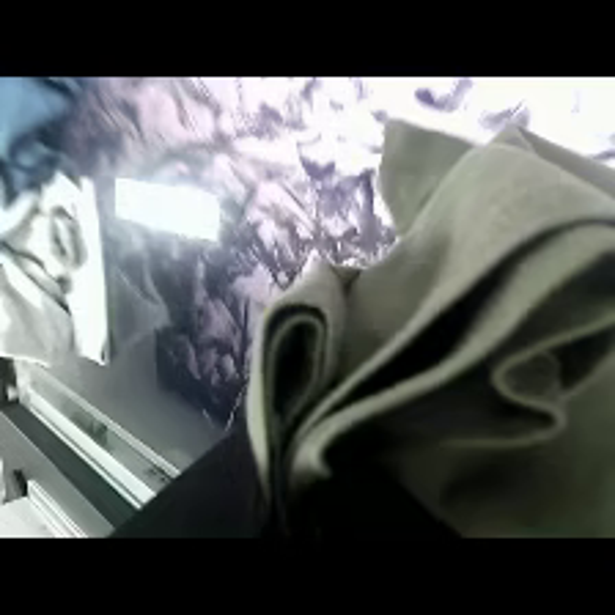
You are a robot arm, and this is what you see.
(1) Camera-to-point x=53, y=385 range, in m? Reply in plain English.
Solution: Along the camera's viewing axis, point x=53, y=385 is 0.857 m out.
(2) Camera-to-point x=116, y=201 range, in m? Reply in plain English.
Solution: Along the camera's viewing axis, point x=116, y=201 is 0.635 m out.
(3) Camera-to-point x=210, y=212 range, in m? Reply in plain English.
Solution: Along the camera's viewing axis, point x=210, y=212 is 0.517 m out.
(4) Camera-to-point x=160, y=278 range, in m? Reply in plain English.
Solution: Along the camera's viewing axis, point x=160, y=278 is 0.596 m out.
